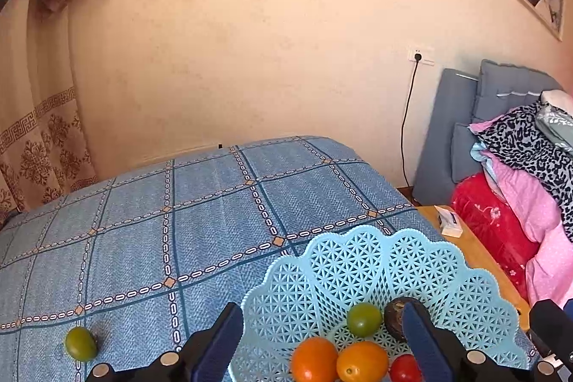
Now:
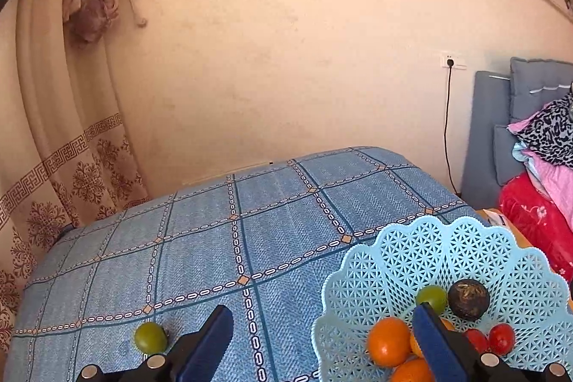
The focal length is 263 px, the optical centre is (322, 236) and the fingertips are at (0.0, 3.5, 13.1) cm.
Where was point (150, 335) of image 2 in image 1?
[80, 340]
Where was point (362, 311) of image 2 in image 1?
[287, 328]
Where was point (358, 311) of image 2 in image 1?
[283, 327]
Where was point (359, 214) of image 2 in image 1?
[295, 214]
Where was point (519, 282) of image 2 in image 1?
[463, 304]
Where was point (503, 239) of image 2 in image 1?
[450, 256]
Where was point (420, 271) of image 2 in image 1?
[354, 284]
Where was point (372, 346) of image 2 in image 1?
[295, 367]
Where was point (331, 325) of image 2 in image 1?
[250, 344]
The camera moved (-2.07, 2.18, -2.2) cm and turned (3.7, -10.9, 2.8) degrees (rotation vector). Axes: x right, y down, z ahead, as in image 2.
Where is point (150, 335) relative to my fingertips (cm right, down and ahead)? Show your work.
Same point in image 1: (80, 340)
Lens distortion: too large to triangulate
Depth by eye ≈ 20.0 cm
Right of the camera ≈ -16.6 cm
Down from the camera ≈ 9.6 cm
From the fingertips = (right, down, depth) − fingertips = (-16.6, 9.6, 20.0) − (0.0, 3.5, 13.1) = (-16.6, 6.1, 6.9) cm
Would the fingertips close on that exact spot? no
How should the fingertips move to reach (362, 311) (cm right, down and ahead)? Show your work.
Same point in image 1: (287, 328)
Lens distortion: small
Without the rotation = (287, 328) rotated by (-3.7, 10.9, -2.8) degrees = (342, 347)
Shift in y = 347 − 311 = 36 px
Pixels from centre = 347 − 236 = 111 px
Depth = (focal length × move down − pixels from centre × move ahead) ÷ shift = (263 × 2.18 − 111 × (-2.2)) ÷ 36 = (573.34 − (-244.2)) ÷ 36 = 817.54 ÷ 36 = 22.7 cm
Right of the camera ≈ 3.5 cm
Down from the camera ≈ 6.8 cm
From the fingertips = (right, down, depth) − fingertips = (3.5, 6.8, 22.7) − (0.0, 3.5, 13.1) = (3.5, 3.3, 9.6) cm
Would the fingertips close on that exact spot? no
